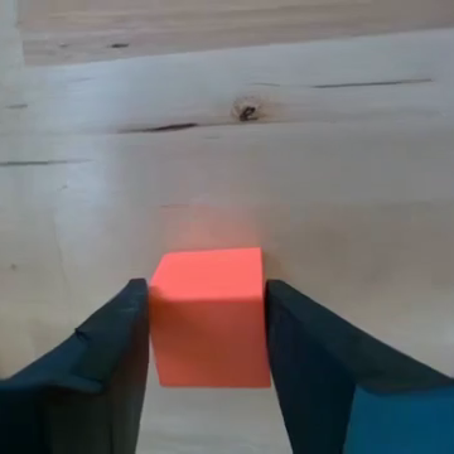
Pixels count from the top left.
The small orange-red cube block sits 0.9cm from the gripper's fingertips.
